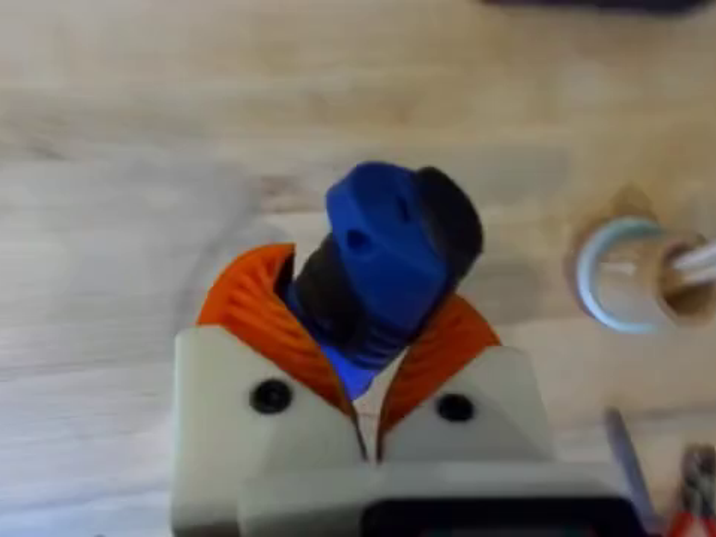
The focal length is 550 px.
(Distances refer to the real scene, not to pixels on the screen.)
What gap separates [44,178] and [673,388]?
0.48m

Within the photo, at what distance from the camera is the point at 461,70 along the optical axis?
1.268 ft

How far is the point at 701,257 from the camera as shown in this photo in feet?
1.09

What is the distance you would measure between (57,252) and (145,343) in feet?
0.27

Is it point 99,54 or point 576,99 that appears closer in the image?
point 99,54

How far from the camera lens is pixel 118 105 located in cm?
35.8

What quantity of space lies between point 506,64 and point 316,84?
13.8 centimetres

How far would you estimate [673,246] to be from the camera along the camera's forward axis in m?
0.34

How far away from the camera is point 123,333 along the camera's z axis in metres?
0.37

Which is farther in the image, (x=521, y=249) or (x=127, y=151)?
(x=521, y=249)

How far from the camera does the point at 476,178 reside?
394mm

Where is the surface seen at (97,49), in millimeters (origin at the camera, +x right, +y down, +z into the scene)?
(-169, -142, 353)

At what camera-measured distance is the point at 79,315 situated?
364 mm

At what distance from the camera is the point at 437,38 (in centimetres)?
38.3

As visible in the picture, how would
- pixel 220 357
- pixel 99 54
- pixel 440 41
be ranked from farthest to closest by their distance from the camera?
pixel 440 41, pixel 99 54, pixel 220 357

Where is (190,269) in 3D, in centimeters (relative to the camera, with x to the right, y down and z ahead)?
(-11.4, 0.0, 37.2)

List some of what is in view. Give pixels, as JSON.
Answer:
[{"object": "screwdriver", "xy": [387, 276]}]

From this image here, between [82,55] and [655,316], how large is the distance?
0.41m
